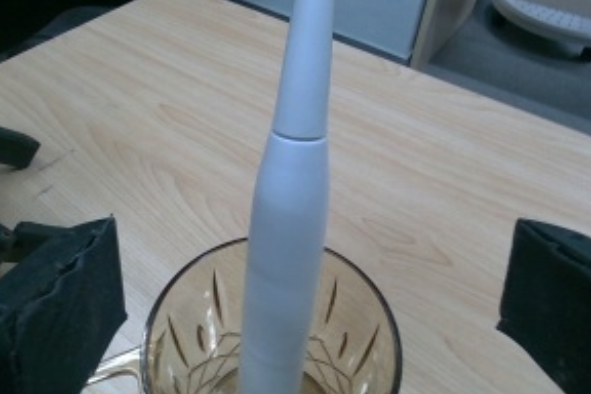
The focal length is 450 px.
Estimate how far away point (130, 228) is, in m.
0.286
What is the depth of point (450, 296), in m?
0.259
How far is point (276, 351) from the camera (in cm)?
15.0
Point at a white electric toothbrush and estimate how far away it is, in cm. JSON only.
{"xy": [292, 191], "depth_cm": 12.4}
